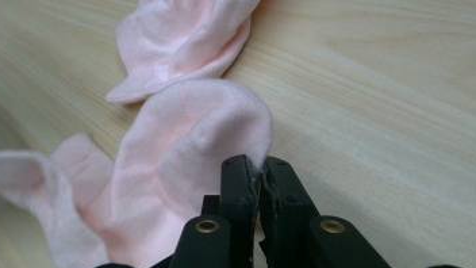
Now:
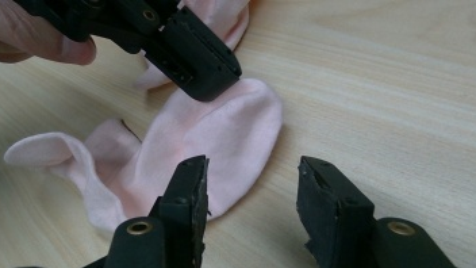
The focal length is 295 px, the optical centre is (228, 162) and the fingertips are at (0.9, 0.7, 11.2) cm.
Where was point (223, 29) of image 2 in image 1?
[219, 41]
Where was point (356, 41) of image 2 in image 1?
[375, 76]
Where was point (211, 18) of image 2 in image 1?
[206, 28]
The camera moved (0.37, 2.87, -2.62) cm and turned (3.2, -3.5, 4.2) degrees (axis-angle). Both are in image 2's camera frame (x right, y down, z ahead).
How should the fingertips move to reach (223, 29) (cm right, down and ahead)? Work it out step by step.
Match in image 1: (219, 41)
Lens distortion: small
Without the rotation = (219, 41) rotated by (-3.2, 3.5, -4.2) degrees = (229, 60)
Disparity in y = 60 - 29 = 31 px
Pixels from centre = 60 - 162 = -102 px
Depth = (focal length * move down - pixels from centre * move ahead) / disparity = (295 * 2.87 - (-102) * (-2.62)) / 31 = (846.65 - 267.24) / 31 = 579.41 / 31 = 18.7 cm
Right of the camera = (x - centre x) * depth / focal length = (223 - 228) * 18.7 / 295 = -0.3 cm
Down from the camera = (y - centre y) * depth / focal length = (29 - 162) * 18.7 / 295 = -8.4 cm
From the fingertips = (right, down, depth) - fingertips = (-0.3, -8.4, 18.7) - (0.9, 0.7, 11.2) = (-1.2, -9.1, 7.5) cm
Would the fingertips close on that exact spot? no
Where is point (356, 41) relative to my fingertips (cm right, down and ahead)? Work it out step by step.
Match in image 1: (375, 76)
Lens distortion: small
Without the rotation = (375, 76) rotated by (-3.2, 3.5, -4.2) degrees = (389, 80)
Disparity in y = 80 - 41 = 39 px
Pixels from centre = 80 - 162 = -82 px
Depth = (focal length * move down - pixels from centre * move ahead) / disparity = (295 * 2.87 - (-82) * (-2.62)) / 39 = (846.65 - 214.84) / 39 = 631.81 / 39 = 16.2 cm
Right of the camera = (x - centre x) * depth / focal length = (356 - 228) * 16.2 / 295 = 7.0 cm
Down from the camera = (y - centre y) * depth / focal length = (41 - 162) * 16.2 / 295 = -6.6 cm
From the fingertips = (right, down, depth) - fingertips = (7.0, -6.6, 16.2) - (0.9, 0.7, 11.2) = (6.1, -7.3, 5.0) cm
Would the fingertips close on that exact spot? no
